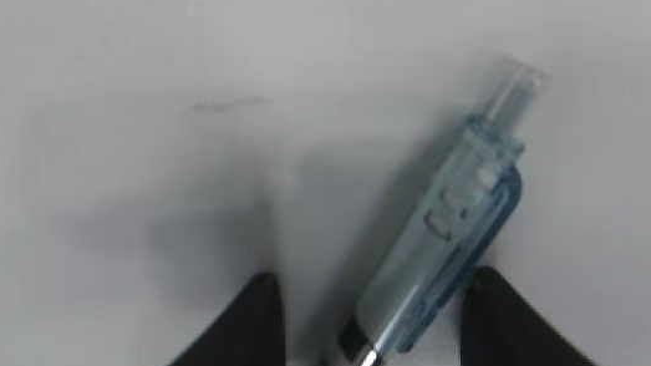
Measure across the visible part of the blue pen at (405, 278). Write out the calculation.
Real size: about 1.4 cm
Edges: (381, 263), (445, 303)
Size in the image = sqrt((445 - 381)^2 + (303 - 263)^2) = 75 px
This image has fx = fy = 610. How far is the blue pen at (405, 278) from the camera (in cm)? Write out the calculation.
Distance = focal length * real size / size in the image = 610 * 1.4 / 75 = 11.4 cm
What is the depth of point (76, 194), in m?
0.11
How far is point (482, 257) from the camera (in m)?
0.11
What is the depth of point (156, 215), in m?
0.11
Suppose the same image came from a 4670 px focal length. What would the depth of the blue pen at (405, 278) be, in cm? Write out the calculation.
Distance = focal length * real size / size in the image = 4670 * 1.4 / 75 = 87.2 cm
